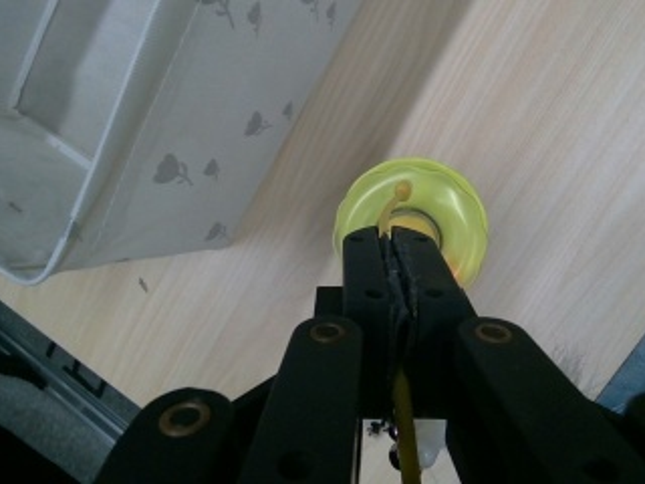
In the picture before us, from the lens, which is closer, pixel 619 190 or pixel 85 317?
pixel 619 190

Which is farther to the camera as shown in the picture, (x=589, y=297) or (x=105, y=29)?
(x=105, y=29)

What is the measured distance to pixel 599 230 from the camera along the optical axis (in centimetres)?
31.6

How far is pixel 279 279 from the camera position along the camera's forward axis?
0.391 metres

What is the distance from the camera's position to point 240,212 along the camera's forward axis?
38.1cm

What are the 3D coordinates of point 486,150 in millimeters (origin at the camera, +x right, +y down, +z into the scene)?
(129, -72, 334)

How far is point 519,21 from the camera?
320 mm

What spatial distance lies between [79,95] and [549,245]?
44.2cm

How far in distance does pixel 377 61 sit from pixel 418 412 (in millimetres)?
323

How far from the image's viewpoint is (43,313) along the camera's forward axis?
46.9cm

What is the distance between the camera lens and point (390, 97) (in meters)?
0.352

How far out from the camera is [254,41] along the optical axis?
253 mm

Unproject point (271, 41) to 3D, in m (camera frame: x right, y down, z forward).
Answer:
(-0.031, -0.122, 0.267)

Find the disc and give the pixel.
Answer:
[424, 198]

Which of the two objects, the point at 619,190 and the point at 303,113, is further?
the point at 303,113

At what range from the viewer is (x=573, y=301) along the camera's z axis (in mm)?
326

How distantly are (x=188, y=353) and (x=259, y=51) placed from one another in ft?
0.942
